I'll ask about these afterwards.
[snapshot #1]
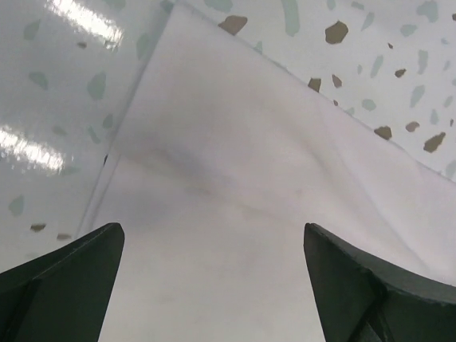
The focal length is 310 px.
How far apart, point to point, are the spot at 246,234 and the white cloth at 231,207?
The distance of the spot at 246,234 from the white cloth at 231,207 is about 2.7 centimeters.
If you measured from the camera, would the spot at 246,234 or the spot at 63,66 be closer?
Of the two, the spot at 246,234 and the spot at 63,66, the one nearest the camera is the spot at 63,66.
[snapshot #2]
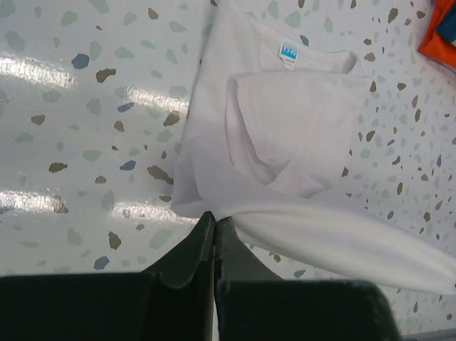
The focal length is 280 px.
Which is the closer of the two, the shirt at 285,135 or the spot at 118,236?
Between the shirt at 285,135 and the spot at 118,236, the one more in the foreground is the spot at 118,236.
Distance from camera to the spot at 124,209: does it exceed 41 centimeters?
no
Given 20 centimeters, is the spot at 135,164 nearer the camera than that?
no
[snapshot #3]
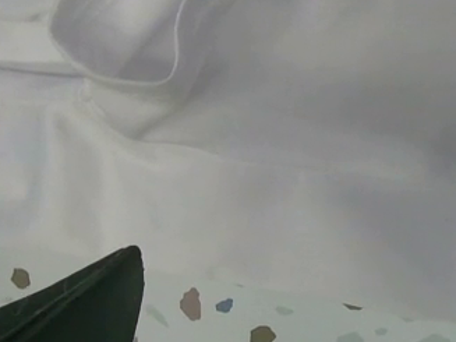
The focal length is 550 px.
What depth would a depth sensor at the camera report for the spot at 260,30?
The spot at 260,30 lies at roughly 20.8 centimeters from the camera.
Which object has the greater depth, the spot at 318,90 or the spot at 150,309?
Of the spot at 318,90 and the spot at 150,309, the more remote from the camera is the spot at 150,309.
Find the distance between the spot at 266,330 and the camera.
Along the camera's viewing axis, the spot at 266,330 is 26.6 centimeters out.
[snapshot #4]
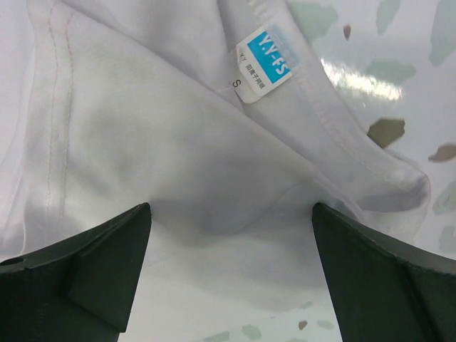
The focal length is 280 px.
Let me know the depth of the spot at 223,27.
The estimated depth of the spot at 223,27 from the camera is 12.0 centimeters.
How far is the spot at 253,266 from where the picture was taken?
The range from the camera to the spot at 253,266 is 16.2 centimeters.
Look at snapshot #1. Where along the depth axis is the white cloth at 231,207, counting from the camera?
Along the camera's viewing axis, the white cloth at 231,207 is 23.4 centimeters out.
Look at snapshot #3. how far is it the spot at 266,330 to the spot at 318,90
The segment joining the spot at 266,330 and the spot at 318,90 has a length of 12.4 centimeters.
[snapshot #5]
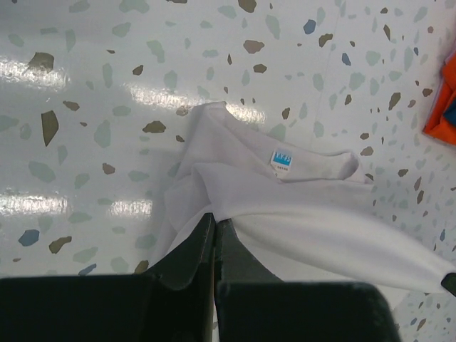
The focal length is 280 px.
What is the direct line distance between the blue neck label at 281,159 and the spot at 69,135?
The distance of the blue neck label at 281,159 from the spot at 69,135 is about 19.6 centimeters.
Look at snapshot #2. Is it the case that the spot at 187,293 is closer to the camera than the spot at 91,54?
yes
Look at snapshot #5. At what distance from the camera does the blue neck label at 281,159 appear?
The blue neck label at 281,159 has a depth from the camera of 29.3 centimeters.
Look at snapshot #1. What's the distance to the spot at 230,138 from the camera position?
The spot at 230,138 lies at roughly 21.9 centimeters from the camera.
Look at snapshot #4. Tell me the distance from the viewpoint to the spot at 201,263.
By my estimate, the spot at 201,263 is 16.5 centimeters from the camera.
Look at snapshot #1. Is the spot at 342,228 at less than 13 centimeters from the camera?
no
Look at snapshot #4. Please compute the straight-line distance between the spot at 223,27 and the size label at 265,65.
The spot at 223,27 and the size label at 265,65 are 2.4 centimeters apart.
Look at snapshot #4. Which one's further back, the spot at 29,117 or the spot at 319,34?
Of the spot at 29,117 and the spot at 319,34, the one with the larger depth is the spot at 29,117.
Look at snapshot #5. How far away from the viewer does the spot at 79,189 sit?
The camera is separated from the spot at 79,189 by 22.7 centimeters.
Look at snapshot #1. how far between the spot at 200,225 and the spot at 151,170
The estimated distance from the spot at 151,170 to the spot at 200,225 is 5.6 centimeters.
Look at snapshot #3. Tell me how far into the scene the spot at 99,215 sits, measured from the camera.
The z-distance from the camera to the spot at 99,215 is 27.9 centimeters.
